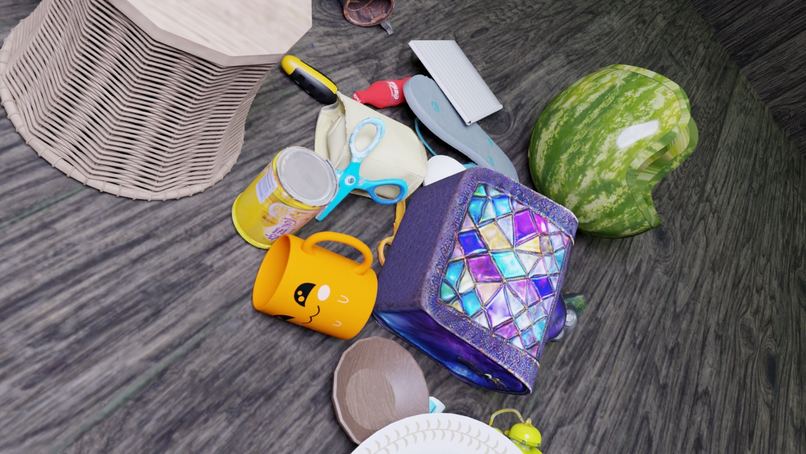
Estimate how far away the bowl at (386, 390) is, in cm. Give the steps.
Edge pixels: (333, 407), (420, 368)
Physical size across the view ~ 9.6 cm
Apparent size = sqrt((420 - 333)**2 + (407 - 368)**2) = 95 px
Focal length ~ 580 px
Depth = focal length * physical size / apparent size = 580 * 9.6 / 95 = 58.6 cm
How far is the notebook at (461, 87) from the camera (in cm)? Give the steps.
Edge pixels: (429, 40), (485, 117)
Physical size across the view ~ 14.9 cm
Apparent size = sqrt((485 - 429)**2 + (117 - 40)**2) = 95 px
Depth = focal length * physical size / apparent size = 580 * 14.9 / 95 = 91.0 cm
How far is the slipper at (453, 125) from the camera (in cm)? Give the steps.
Edge pixels: (411, 77), (517, 182)
Physical size across the view ~ 22.1 cm
Apparent size = sqrt((517 - 411)**2 + (182 - 77)**2) = 149 px
Depth = focal length * physical size / apparent size = 580 * 22.1 / 149 = 86.0 cm
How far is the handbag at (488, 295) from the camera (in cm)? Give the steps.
Edge pixels: (523, 185), (439, 363)
Physical size across the view ~ 22.2 cm
Apparent size = sqrt((523 - 439)**2 + (363 - 185)**2) = 197 px
Depth = focal length * physical size / apparent size = 580 * 22.2 / 197 = 65.4 cm
